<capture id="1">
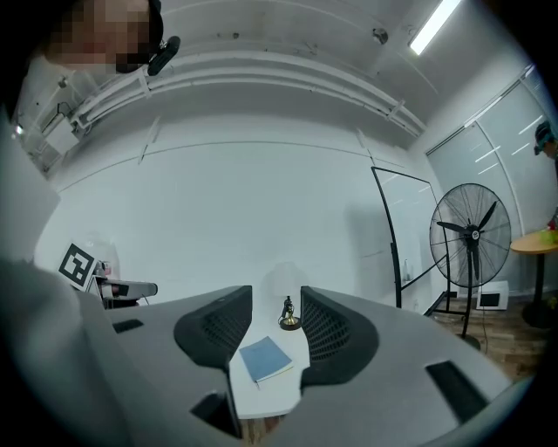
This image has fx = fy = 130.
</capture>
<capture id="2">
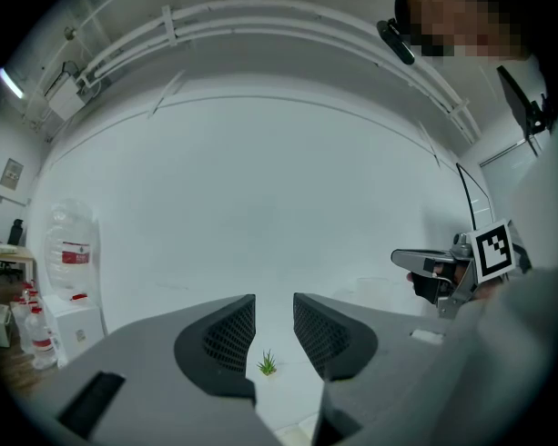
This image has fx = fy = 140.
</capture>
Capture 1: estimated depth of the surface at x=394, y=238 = 71.9cm
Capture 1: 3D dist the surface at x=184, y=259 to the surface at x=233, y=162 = 81.8cm
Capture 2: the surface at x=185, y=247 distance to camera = 47.9cm
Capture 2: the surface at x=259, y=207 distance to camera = 54.6cm
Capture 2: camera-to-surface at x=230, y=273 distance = 47.9cm
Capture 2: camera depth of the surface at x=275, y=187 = 57.2cm
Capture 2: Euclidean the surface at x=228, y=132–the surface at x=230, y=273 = 68.2cm
